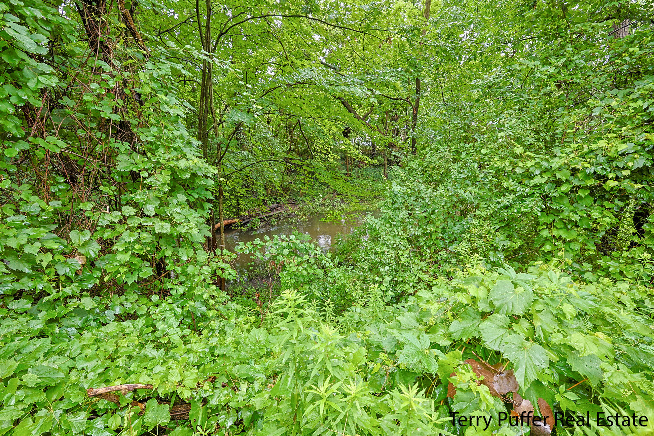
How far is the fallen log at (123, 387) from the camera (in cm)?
128.8
